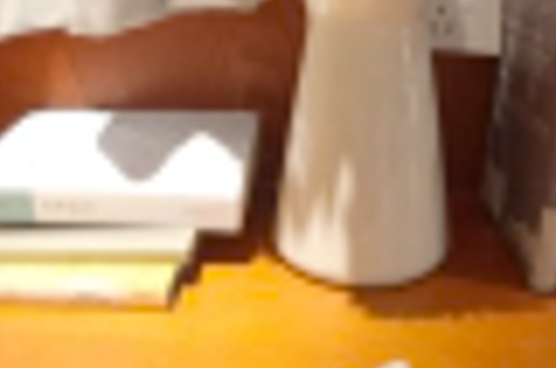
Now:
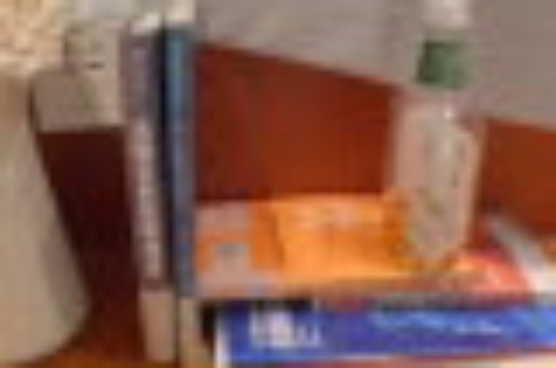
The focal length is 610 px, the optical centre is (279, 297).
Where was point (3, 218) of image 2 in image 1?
[404, 119]
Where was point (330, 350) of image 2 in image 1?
out of view
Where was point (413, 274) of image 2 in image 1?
out of view
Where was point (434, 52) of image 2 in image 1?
out of view
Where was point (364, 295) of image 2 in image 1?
out of view
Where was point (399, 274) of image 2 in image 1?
out of view
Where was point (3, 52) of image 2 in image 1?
out of view
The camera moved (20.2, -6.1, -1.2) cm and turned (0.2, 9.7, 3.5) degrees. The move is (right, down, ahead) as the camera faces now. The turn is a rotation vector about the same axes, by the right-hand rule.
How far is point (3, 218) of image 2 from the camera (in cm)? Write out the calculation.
Same point in image 1: (404, 119)
Lens distortion: too large to triangulate
Depth by eye: about 39.3 cm
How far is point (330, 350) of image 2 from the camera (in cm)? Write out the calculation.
Same point in image 1: out of view, so can't triangulate
Depth by eye: about 41.9 cm
